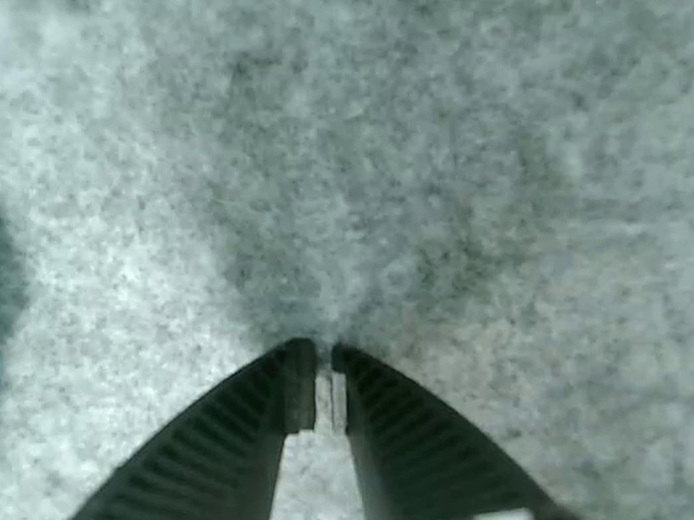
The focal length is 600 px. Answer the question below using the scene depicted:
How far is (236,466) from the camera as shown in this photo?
96 millimetres

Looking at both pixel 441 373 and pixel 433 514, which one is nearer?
pixel 433 514

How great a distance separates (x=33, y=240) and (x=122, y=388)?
4.2 centimetres

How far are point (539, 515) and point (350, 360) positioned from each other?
57 millimetres

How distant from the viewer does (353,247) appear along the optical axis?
14.0 cm

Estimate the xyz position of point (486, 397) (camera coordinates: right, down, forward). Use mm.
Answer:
(35, 35, 154)

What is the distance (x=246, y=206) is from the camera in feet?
0.448

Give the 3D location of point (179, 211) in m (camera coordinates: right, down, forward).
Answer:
(-0.038, -0.011, 0.136)

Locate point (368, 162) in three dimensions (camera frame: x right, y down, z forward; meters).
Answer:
(0.005, -0.022, 0.134)

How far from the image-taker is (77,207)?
135 mm

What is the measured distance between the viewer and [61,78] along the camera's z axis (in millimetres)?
126

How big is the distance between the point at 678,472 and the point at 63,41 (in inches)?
7.10

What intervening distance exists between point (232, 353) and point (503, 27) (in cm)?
9.6

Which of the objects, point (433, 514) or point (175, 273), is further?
point (175, 273)

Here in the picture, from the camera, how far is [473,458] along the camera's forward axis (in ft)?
0.313

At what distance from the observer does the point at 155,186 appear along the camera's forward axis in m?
0.134

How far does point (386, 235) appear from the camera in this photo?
0.140 meters

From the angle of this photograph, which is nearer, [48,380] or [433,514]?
[433,514]

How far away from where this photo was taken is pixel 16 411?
15.2 cm
